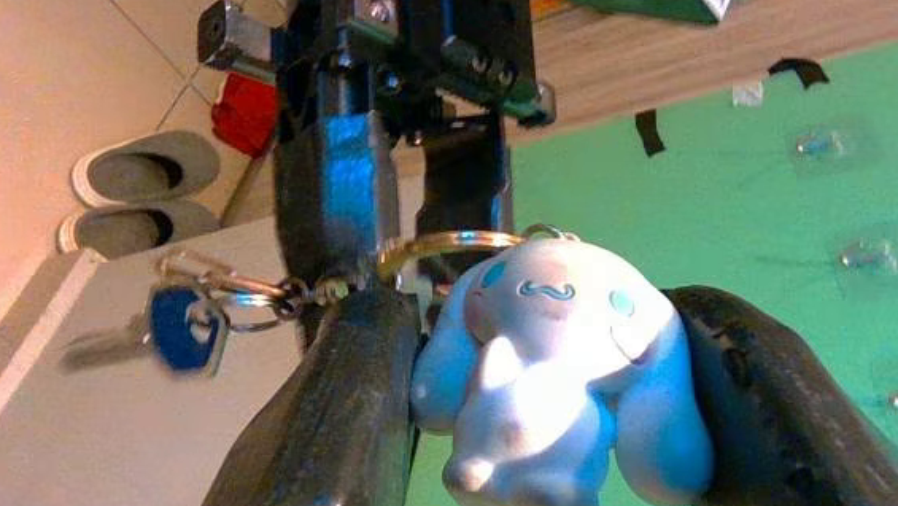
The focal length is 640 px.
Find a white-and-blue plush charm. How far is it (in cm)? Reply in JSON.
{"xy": [547, 376], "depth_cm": 7.8}
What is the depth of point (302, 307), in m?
0.122
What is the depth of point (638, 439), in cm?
7.9
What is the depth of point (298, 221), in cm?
12.6
